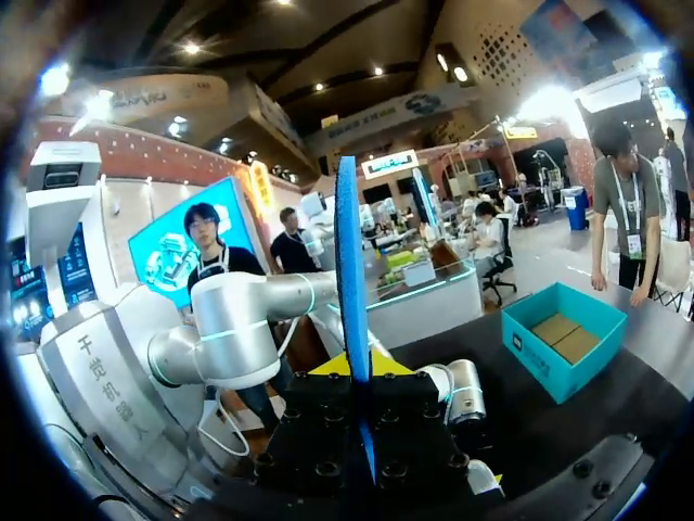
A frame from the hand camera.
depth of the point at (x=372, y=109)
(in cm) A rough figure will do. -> 553 cm
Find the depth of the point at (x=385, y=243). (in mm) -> 3450 mm
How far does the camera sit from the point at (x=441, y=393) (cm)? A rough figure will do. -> 47 cm
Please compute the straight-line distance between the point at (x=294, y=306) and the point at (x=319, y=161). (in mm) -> 6934 mm
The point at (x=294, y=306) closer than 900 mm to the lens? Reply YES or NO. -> YES
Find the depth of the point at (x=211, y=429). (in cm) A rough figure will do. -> 72 cm
